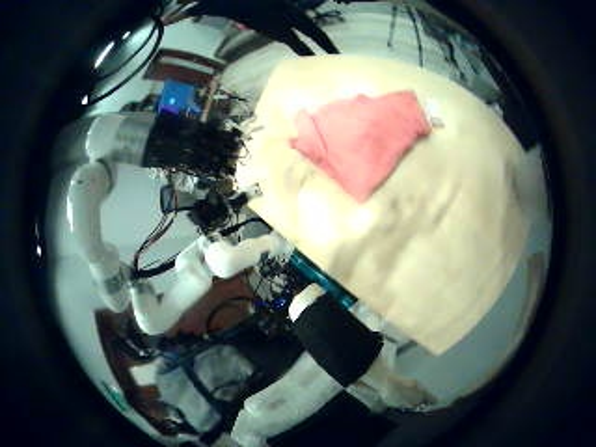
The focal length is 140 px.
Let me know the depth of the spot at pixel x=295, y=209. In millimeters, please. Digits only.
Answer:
505
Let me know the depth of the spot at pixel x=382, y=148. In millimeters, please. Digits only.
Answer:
286
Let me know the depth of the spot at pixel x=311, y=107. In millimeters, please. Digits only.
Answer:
409
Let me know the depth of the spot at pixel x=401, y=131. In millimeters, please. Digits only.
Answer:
248
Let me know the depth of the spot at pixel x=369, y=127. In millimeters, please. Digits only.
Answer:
294
